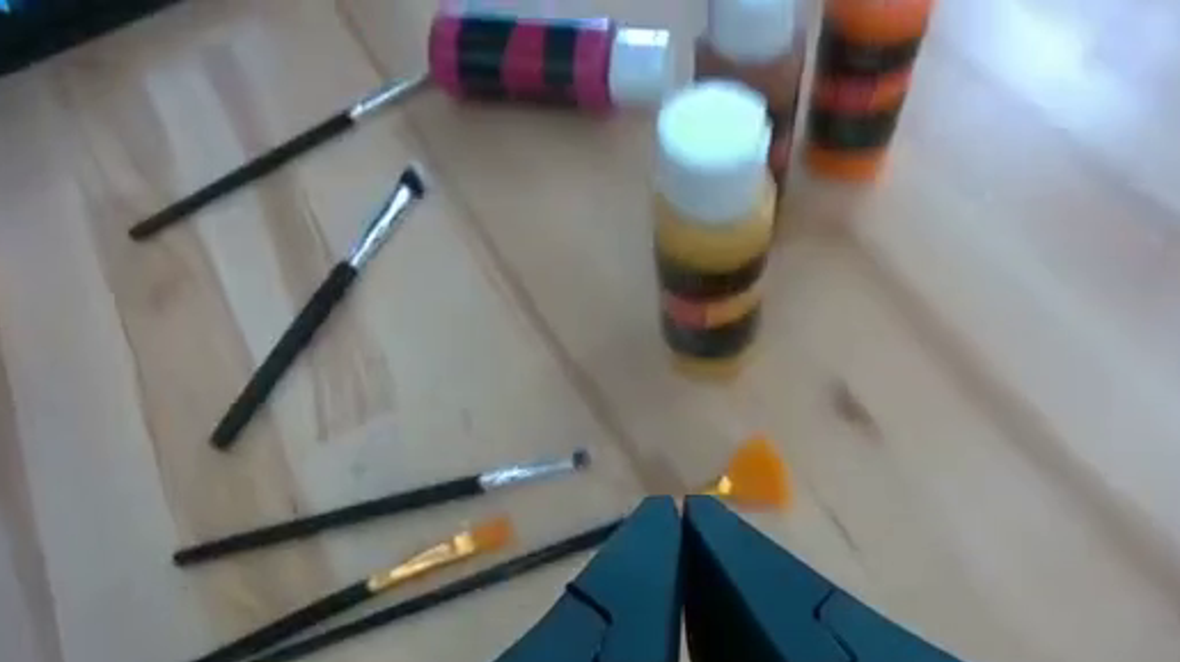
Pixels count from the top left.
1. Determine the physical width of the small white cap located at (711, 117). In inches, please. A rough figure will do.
Somewhere near 1 in.
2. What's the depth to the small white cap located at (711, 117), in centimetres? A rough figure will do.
Looks like 18 cm.
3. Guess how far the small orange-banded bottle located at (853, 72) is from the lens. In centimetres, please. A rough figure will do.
25 cm, roughly.
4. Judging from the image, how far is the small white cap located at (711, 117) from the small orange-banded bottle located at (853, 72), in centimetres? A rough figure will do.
Straight line: 10 cm.
